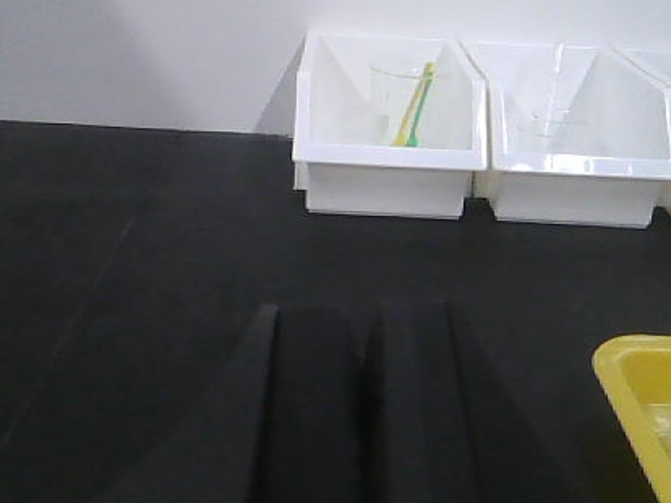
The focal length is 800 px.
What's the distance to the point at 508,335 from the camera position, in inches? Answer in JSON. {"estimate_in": 19.7}
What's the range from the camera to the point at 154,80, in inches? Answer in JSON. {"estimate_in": 32.1}
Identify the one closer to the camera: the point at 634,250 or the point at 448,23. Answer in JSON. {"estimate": "point at 634,250"}
